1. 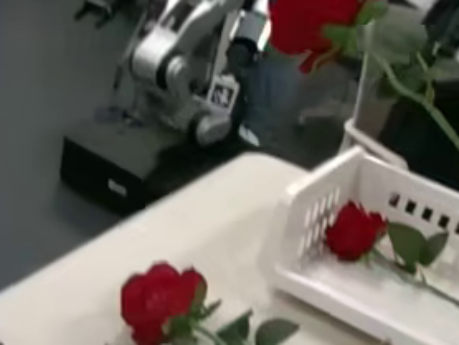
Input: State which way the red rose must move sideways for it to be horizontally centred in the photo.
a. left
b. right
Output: a.
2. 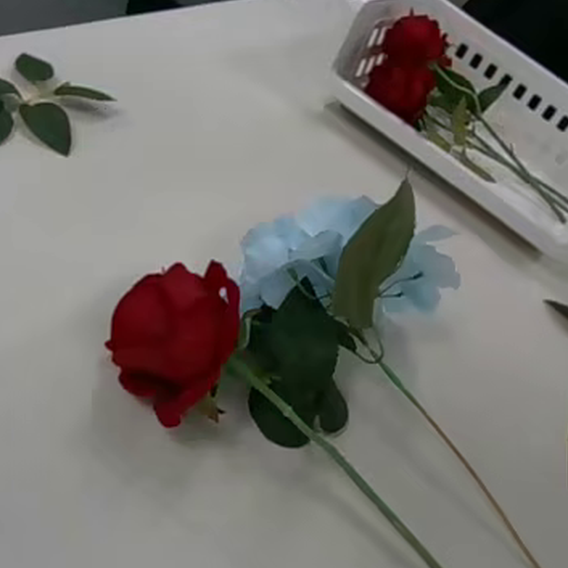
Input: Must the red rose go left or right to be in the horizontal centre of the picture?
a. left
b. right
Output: b.
